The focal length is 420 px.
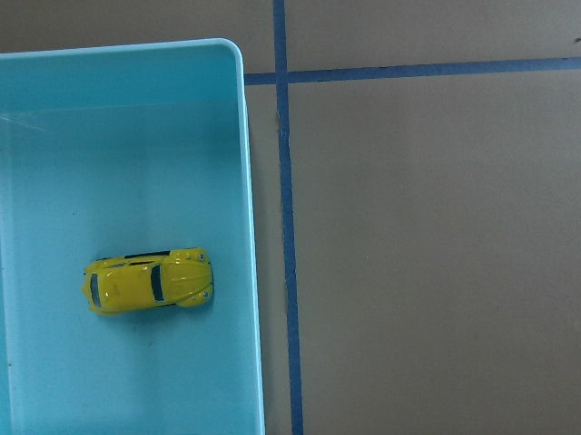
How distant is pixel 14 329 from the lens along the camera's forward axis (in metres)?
0.373

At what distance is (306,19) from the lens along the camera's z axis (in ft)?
1.213

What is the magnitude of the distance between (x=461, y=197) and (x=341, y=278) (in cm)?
12.7

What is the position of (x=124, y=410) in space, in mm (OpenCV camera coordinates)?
(-148, 173, 371)

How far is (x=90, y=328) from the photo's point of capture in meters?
0.372

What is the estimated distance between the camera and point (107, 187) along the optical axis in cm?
37.1

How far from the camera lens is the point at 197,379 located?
0.371 meters

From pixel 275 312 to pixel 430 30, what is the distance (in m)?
0.284

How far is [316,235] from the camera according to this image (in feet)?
1.217

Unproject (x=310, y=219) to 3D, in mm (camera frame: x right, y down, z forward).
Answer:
(17, 3, 371)

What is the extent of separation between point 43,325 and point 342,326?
0.266 metres

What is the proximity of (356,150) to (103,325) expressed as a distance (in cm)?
27.2

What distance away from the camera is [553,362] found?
368mm

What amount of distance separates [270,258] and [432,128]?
183 millimetres

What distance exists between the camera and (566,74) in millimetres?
367

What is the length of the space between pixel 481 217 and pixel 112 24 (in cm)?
36.8

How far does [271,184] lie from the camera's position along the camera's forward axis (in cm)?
37.1

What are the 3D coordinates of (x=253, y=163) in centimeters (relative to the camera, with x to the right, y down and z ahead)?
(-3.4, -4.7, 37.1)
